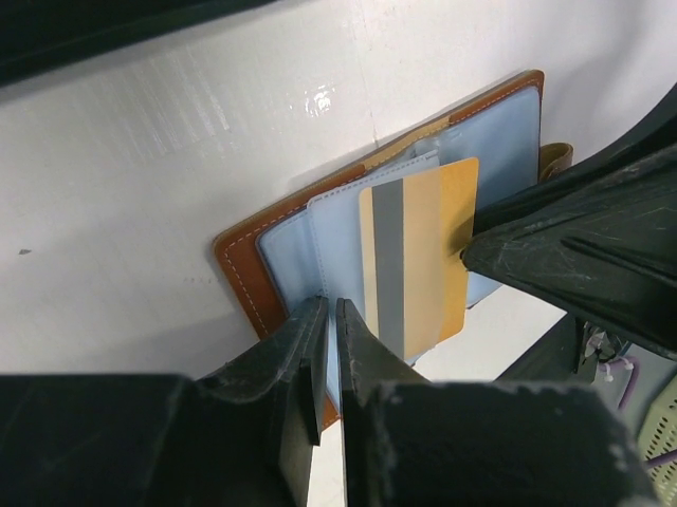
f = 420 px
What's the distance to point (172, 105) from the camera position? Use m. 0.105 metres
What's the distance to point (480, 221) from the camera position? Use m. 0.177 metres
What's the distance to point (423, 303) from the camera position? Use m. 0.178 metres
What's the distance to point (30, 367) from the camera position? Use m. 0.109 metres
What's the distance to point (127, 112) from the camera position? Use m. 0.100 metres
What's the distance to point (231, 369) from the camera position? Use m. 0.081 metres
